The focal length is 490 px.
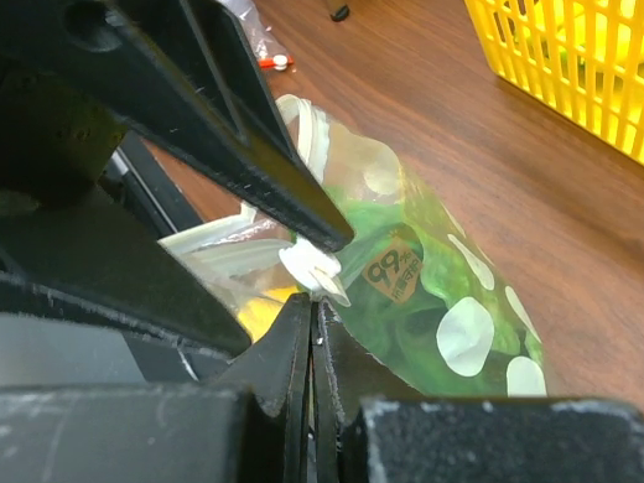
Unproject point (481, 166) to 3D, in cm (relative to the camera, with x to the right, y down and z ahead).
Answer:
(14.2, -6.7, 43.6)

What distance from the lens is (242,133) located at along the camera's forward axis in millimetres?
120

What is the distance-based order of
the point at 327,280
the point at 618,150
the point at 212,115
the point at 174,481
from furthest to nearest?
the point at 618,150 → the point at 327,280 → the point at 212,115 → the point at 174,481

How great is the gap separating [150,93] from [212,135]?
0.01 meters

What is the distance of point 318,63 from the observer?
55.5cm

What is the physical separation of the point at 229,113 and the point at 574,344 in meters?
0.34

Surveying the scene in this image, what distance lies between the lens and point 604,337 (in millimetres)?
354

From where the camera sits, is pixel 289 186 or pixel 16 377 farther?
pixel 16 377

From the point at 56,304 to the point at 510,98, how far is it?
1.421 ft

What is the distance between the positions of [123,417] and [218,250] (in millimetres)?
128

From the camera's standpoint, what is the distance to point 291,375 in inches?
3.28

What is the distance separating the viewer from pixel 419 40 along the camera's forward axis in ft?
1.68

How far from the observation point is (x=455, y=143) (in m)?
0.45

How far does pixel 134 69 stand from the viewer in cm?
9.3

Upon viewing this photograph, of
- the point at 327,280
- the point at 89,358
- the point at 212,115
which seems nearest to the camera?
the point at 212,115

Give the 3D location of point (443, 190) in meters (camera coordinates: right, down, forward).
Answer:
(0.110, -0.047, 0.442)

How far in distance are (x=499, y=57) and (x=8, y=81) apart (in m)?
0.40

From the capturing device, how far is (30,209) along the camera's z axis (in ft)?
0.39

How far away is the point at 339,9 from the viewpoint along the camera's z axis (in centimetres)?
56.0

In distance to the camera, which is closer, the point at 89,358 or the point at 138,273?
the point at 138,273

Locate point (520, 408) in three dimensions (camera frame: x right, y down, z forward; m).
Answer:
(0.014, 0.011, 0.033)

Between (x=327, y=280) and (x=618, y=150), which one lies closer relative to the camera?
(x=327, y=280)

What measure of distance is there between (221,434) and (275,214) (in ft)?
0.30
